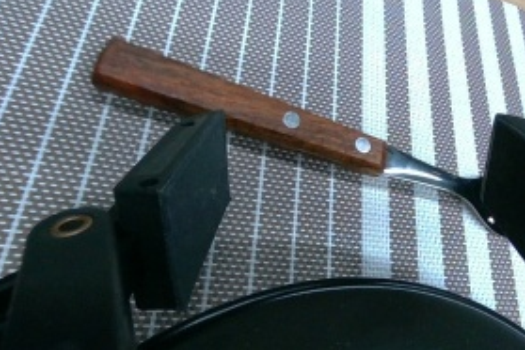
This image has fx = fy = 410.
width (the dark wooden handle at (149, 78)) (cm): 1.4
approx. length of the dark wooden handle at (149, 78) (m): 0.097
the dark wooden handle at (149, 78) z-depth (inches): 4.9
